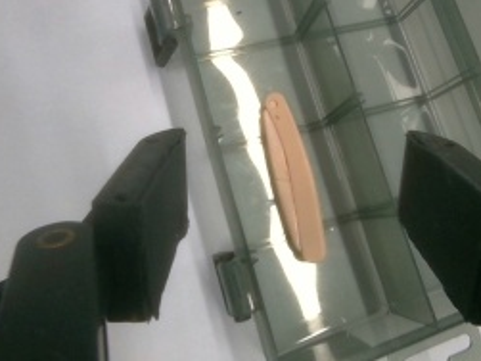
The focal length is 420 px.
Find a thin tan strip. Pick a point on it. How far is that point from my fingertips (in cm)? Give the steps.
Where the fingertips would meet: at (288, 154), depth ≈ 11.2 cm
Thin tan strip: at (292, 177), depth ≈ 19.3 cm
Forward = object depth - fingertip depth = 19.3 - 11.2 = 8.1 cm
Right of the fingertips ≈ 0.8 cm
Down from the fingertips ≈ 1.5 cm
Straight-line distance = √(forward² + right² + down²) = √(8.1² + 0.8² + 1.5²) = 8.3 cm
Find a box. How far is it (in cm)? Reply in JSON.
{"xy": [349, 91], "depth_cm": 18.1}
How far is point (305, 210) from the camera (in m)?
0.191
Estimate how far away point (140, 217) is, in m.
0.069
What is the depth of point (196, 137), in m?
0.201
